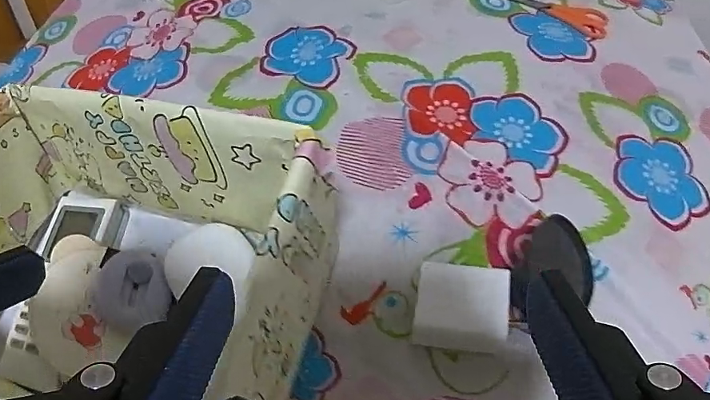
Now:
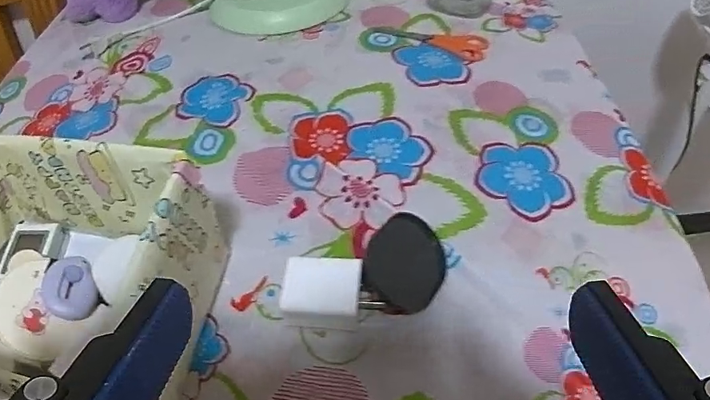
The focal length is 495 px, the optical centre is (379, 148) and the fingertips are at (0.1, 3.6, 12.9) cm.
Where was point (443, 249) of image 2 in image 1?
[589, 258]
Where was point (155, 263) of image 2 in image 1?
[274, 280]
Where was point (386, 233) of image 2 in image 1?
[537, 238]
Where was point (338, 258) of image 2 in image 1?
[481, 267]
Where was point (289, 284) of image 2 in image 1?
[424, 296]
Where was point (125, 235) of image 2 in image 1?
[210, 223]
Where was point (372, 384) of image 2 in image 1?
out of view
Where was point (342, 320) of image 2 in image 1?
[483, 342]
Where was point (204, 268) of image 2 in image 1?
[317, 275]
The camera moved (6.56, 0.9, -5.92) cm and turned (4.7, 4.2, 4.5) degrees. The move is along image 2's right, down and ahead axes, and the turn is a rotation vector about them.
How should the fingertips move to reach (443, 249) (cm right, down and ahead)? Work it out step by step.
In image 1: (589, 258)
Lens distortion: too large to triangulate
Estimated depth ≈ 32.9 cm
Right of the camera ≈ 4.3 cm
Down from the camera ≈ 6.9 cm
Offset = (right, down, depth) - fingertips = (4.3, 6.9, 32.9) - (0.1, 3.6, 12.9) = (4.2, 3.3, 20.0) cm
Would the fingertips close on that exact spot? no
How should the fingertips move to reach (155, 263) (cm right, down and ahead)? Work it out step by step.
In image 1: (274, 280)
Lens distortion: too large to triangulate
Estimated depth ≈ 21.7 cm
Right of the camera ≈ -10.8 cm
Down from the camera ≈ 5.6 cm
Offset = (right, down, depth) - fingertips = (-10.8, 5.6, 21.7) - (0.1, 3.6, 12.9) = (-10.9, 2.0, 8.8) cm
Would the fingertips close on that exact spot? no
